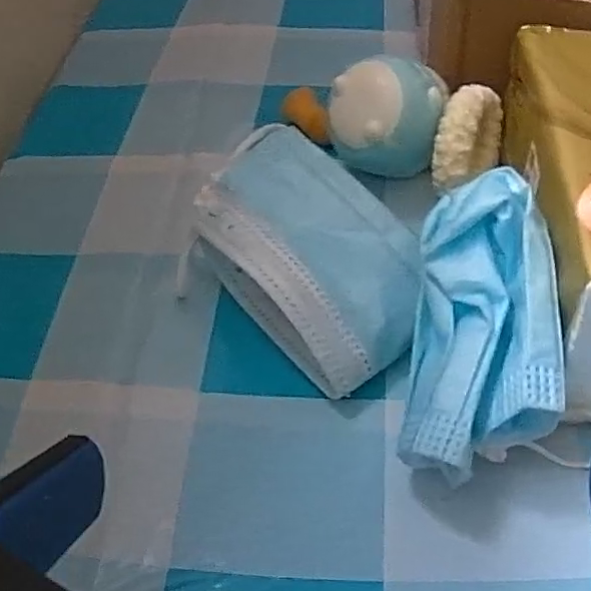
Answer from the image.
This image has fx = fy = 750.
[INFO] the blue face mask @ x=487, y=338 length estimate (centimeters): 7.8
[INFO] distance camera to the white scrunchie (centimeters): 25.4
[INFO] the blue face mask @ x=487, y=338 depth from viewpoint (centimeters): 18.8
